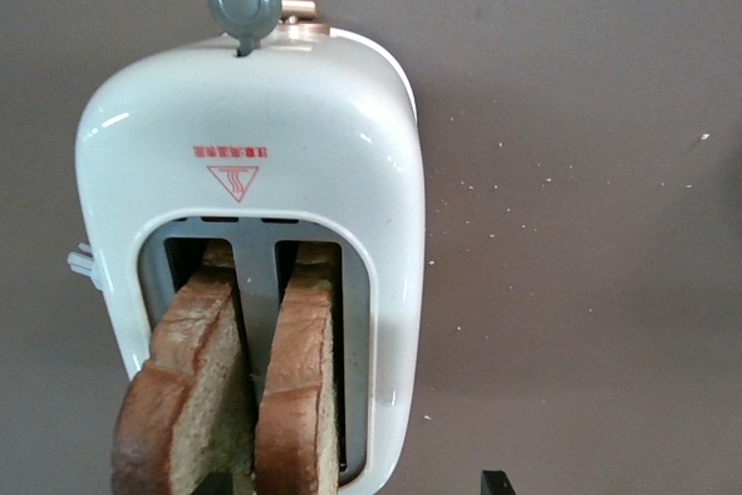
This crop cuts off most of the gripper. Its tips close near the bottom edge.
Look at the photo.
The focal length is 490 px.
1. What is the up/down distance the TCP must travel in the tool frame to align with the toaster?
Move 113 mm up.
2. What about the slice at (296,430), within 16 mm of the jaw tips? Return a boolean.
false
3. The toaster is on the left or the right of the end effector?
Left, judging by the image.
